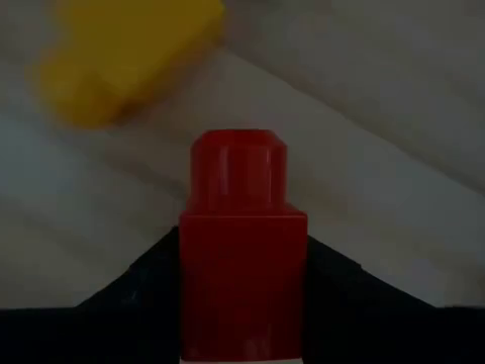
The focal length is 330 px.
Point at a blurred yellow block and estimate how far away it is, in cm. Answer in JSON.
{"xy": [126, 56], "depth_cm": 9.2}
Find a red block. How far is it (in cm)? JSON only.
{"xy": [239, 243], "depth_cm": 7.9}
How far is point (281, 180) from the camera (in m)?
0.090
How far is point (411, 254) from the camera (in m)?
0.134
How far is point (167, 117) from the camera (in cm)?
12.4
